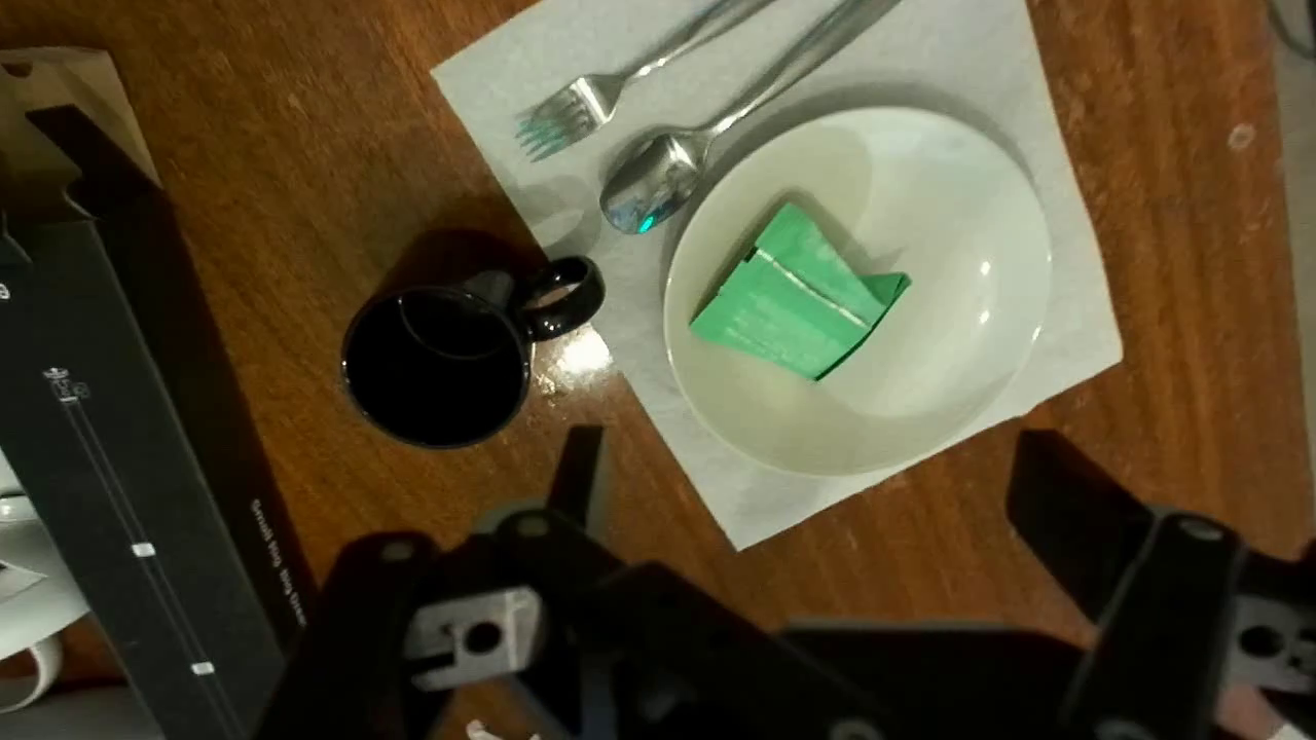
Carrying the paper placemat seen at 948,60 to the black cup seen at 445,330 means a horizontal move to the left in the frame.
the location of the white plate seen at 916,193 relative to the paper placemat seen at 948,60, in camera left/right, up/down, forward/back: 0.010 m left, 0.065 m down and 0.020 m forward
Measured against the white plate seen at 916,193, the spoon seen at 651,186 falls to the left in the image.
Moving the fork seen at 578,109 over to the paper placemat seen at 948,60 requires a horizontal shift in the frame to the right.
Vertical direction of the fork seen at 578,109 from the black cup seen at 445,330 in the frame: up
